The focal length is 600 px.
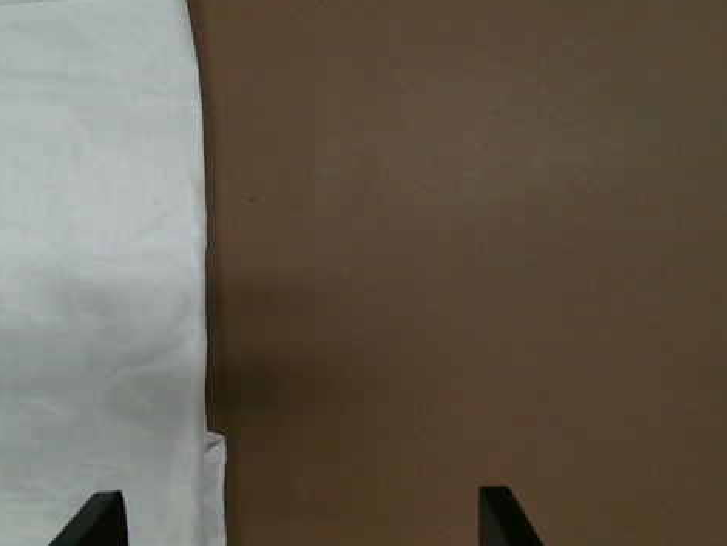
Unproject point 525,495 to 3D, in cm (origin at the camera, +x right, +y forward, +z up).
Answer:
(15.1, 56.0, -20.9)

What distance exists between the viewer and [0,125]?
526mm

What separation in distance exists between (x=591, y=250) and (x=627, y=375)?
0.391 ft

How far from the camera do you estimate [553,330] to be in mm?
543

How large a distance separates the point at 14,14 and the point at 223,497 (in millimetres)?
478

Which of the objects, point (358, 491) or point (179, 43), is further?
point (358, 491)

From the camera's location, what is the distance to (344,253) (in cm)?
54.1

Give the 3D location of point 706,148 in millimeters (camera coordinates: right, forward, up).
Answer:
(296, 523, 107)

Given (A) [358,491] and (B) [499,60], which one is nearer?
(B) [499,60]

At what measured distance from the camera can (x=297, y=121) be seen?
53.0 cm

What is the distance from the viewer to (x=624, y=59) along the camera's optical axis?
1.698ft

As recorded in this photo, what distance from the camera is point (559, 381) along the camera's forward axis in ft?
1.797

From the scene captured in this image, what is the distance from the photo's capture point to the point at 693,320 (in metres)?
0.539

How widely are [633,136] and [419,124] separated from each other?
0.186m

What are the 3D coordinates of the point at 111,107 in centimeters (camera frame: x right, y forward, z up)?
(-22.5, 52.6, 14.8)

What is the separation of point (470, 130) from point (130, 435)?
0.414m

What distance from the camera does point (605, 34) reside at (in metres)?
0.516

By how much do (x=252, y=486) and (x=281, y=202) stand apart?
272 mm

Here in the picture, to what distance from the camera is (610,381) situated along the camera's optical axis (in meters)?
0.546

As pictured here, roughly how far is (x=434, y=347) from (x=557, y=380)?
116 millimetres
